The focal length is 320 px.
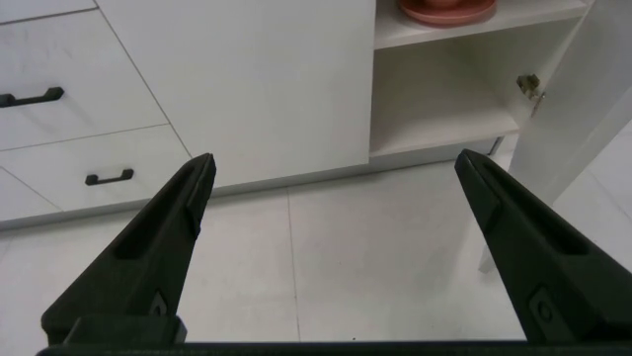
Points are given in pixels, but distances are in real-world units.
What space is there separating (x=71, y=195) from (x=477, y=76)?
109.9cm

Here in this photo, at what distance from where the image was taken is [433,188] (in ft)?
2.82

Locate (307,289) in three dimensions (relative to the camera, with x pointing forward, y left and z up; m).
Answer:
(0.727, 0.018, -0.236)

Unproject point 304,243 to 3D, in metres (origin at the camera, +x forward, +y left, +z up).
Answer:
(0.796, 0.027, -0.147)

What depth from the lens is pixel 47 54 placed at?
48.5 cm

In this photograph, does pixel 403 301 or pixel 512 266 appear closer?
pixel 512 266

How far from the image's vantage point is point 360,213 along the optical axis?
2.738 feet

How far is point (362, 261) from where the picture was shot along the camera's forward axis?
75.5 centimetres

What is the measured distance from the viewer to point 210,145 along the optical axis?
67.2 cm

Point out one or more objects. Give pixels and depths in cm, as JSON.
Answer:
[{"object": "pink plate", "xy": [446, 14], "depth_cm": 57.0}]

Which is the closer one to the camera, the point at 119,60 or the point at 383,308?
the point at 119,60

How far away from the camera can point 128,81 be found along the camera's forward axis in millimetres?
535

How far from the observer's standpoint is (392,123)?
836mm

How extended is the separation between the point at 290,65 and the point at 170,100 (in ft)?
0.73

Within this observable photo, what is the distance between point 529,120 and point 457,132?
0.16 meters

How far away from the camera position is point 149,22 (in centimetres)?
46.3

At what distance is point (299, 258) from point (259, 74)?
0.43m
